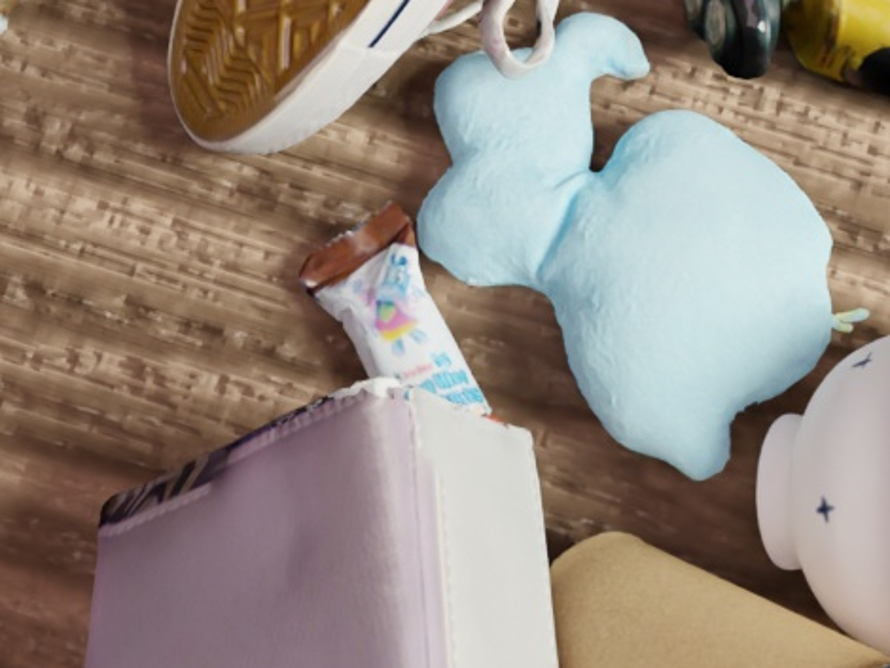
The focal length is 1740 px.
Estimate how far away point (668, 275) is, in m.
0.56
